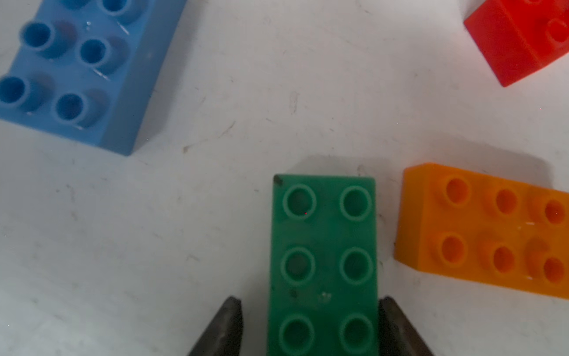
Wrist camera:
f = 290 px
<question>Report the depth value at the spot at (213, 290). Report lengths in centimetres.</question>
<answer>10.3 centimetres.</answer>
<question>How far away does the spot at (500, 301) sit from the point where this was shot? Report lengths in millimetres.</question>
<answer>105 millimetres.</answer>
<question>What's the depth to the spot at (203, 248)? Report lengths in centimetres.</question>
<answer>10.3 centimetres.</answer>
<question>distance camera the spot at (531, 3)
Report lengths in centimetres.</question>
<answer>8.8 centimetres.</answer>
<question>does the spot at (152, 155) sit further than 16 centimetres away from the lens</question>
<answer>Nope.</answer>
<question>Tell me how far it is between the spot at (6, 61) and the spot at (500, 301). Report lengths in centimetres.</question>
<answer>18.6 centimetres.</answer>
